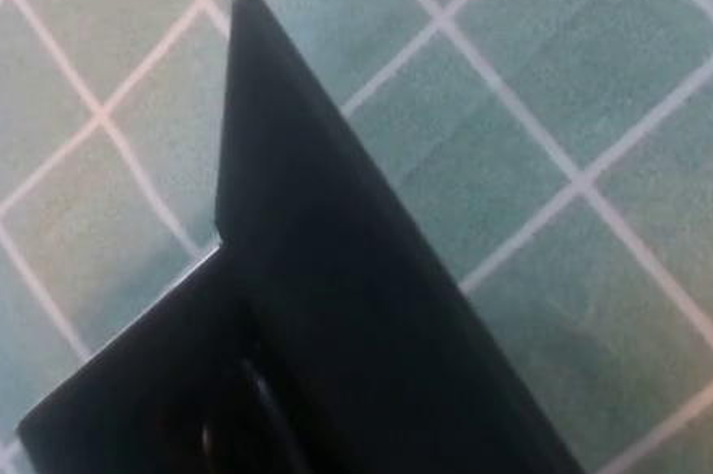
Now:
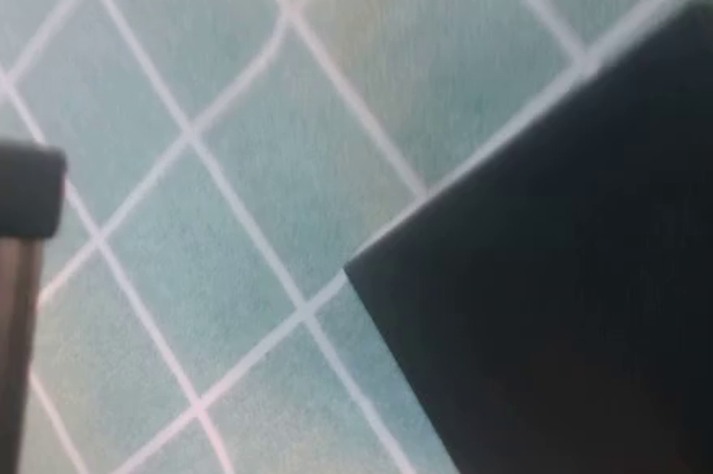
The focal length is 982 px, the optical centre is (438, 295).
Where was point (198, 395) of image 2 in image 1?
out of view
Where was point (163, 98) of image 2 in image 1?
out of view
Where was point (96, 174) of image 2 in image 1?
out of view
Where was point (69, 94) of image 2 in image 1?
out of view
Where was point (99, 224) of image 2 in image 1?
out of view
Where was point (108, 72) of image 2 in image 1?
out of view
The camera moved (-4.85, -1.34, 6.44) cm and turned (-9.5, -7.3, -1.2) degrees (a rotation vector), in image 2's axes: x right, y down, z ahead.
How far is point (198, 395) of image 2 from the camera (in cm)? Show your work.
Same point in image 1: out of view, so can't triangulate
Depth ~ 25.3 cm
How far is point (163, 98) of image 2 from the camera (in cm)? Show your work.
Same point in image 1: out of view, so can't triangulate
Depth ~ 25.2 cm
